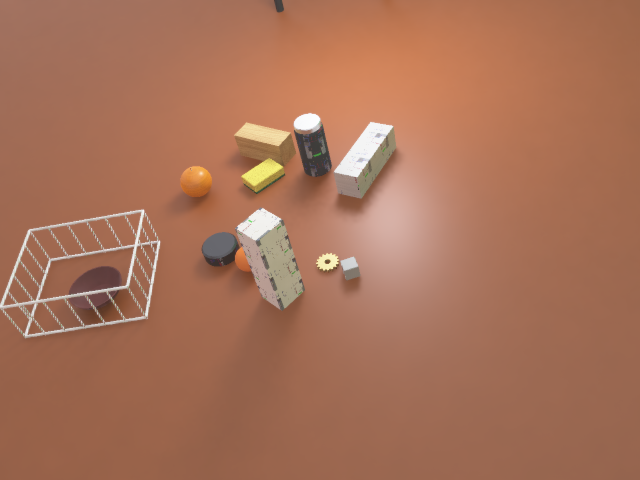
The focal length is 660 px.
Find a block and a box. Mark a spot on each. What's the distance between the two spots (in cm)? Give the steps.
Block: pixel (265, 143), depth ≈ 172.2 cm
Box: pixel (365, 160), depth ≈ 159.4 cm
Difference in the image plane ≈ 25.8 cm
Depth difference = 172.2 - 159.4 = 12.8 cm
Total distance = √(difference in the image plane² + depth difference²) = √(25.8² + 12.8²) = 28.8 cm
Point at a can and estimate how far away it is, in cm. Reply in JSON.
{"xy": [220, 249], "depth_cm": 152.3}
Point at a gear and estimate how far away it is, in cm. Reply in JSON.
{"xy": [329, 266], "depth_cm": 145.9}
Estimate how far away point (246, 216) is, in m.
1.639
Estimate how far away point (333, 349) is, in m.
1.314
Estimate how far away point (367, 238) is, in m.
1.509
